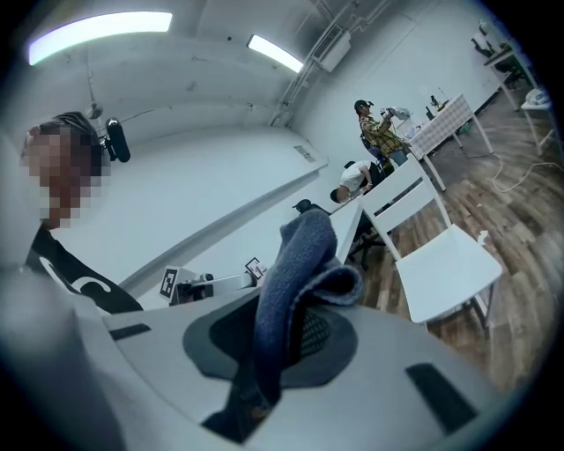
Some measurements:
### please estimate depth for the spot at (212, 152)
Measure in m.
Around 1.592 m.

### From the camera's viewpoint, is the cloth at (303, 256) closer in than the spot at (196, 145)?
Yes.

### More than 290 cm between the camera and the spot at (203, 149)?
No.

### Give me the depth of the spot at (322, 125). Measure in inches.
Estimated at 108.0 in.

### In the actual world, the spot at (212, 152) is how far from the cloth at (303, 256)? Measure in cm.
About 203.0 cm apart.

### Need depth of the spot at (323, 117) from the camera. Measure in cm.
It's roughly 261.7 cm from the lens.

